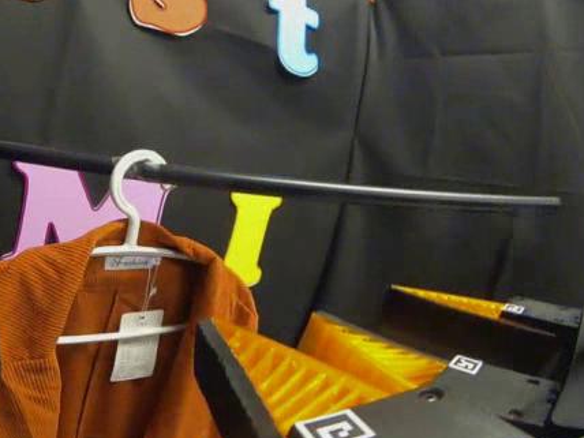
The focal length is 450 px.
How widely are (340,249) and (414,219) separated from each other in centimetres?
24.2

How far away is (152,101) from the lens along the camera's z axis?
0.882m

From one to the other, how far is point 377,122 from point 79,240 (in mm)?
1109

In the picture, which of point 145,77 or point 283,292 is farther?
point 283,292

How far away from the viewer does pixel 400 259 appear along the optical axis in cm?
124.5

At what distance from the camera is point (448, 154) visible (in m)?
1.099

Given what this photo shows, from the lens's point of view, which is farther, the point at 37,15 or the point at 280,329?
the point at 280,329

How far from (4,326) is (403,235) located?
1.102 m

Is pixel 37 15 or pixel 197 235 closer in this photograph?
pixel 37 15

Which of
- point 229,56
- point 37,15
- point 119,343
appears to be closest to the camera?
point 119,343

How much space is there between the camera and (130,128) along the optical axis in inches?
33.85

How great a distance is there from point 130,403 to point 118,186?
0.292 metres

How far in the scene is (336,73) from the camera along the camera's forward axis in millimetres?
1204

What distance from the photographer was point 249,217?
1097mm

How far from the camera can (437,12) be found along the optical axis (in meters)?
1.141

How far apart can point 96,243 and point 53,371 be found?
0.430 ft

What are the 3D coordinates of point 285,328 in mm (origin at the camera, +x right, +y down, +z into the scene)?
(5, 358, 1262)

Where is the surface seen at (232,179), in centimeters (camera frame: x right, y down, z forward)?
(-5.0, -3.8, 36.3)

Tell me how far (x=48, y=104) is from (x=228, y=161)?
448 millimetres

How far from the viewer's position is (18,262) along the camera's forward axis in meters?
0.279

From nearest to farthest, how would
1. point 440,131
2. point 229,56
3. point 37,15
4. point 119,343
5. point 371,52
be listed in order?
point 119,343 → point 37,15 → point 229,56 → point 440,131 → point 371,52

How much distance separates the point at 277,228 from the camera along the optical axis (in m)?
1.161

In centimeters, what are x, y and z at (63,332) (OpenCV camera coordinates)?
(-19.1, 12.6, 34.7)
